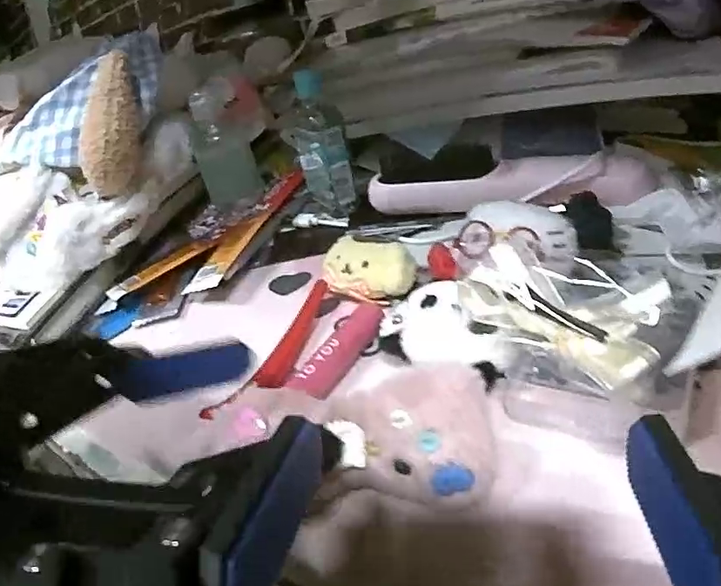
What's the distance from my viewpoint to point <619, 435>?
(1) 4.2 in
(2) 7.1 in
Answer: (2) 7.1 in
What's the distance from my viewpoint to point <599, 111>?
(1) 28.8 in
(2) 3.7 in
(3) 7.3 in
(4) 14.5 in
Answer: (4) 14.5 in
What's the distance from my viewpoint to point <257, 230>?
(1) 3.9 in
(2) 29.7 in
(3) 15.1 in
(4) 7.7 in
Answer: (3) 15.1 in
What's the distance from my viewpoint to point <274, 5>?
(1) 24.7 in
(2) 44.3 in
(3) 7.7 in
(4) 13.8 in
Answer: (1) 24.7 in
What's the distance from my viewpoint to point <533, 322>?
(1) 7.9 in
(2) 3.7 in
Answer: (1) 7.9 in
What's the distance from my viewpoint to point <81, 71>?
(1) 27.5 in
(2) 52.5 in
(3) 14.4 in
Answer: (3) 14.4 in
